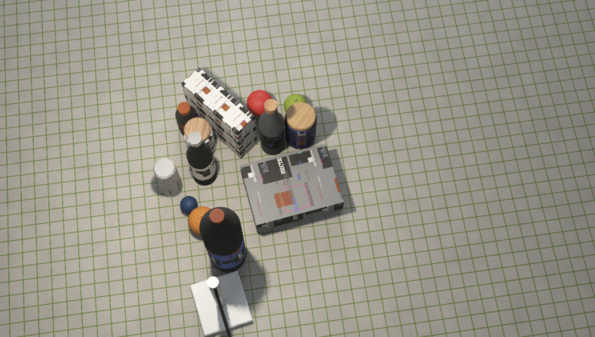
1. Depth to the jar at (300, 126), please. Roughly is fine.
Its depth is about 6 ft.
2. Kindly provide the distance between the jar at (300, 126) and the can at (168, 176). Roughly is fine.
My estimate is 1 ft.
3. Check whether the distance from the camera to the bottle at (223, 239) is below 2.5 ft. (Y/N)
N
